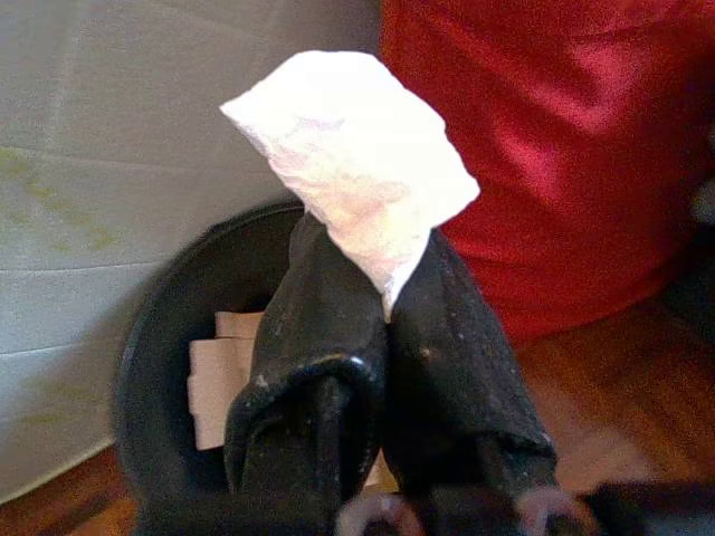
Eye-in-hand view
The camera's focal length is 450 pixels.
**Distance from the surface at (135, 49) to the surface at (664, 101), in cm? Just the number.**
27.4

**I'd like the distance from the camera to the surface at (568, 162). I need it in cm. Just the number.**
26.1

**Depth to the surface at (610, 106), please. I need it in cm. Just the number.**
23.1

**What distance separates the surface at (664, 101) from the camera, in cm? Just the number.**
23.4

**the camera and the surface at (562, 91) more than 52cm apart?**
no

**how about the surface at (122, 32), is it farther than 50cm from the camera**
no

